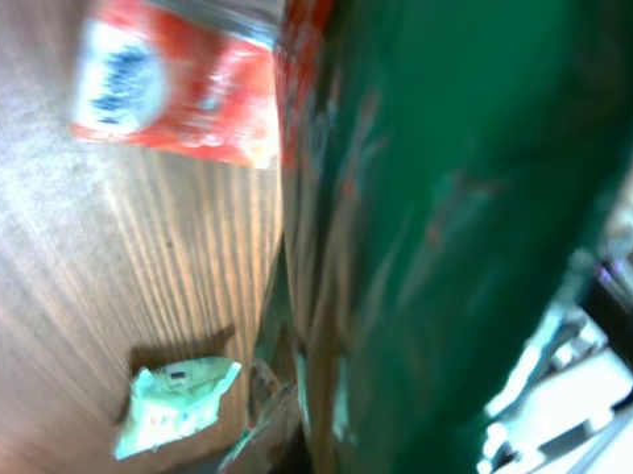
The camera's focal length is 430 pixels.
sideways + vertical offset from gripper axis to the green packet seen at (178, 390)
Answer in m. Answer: 0.128 m to the left, 0.155 m down.
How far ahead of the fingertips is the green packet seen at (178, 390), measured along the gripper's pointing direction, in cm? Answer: 15.7 cm.
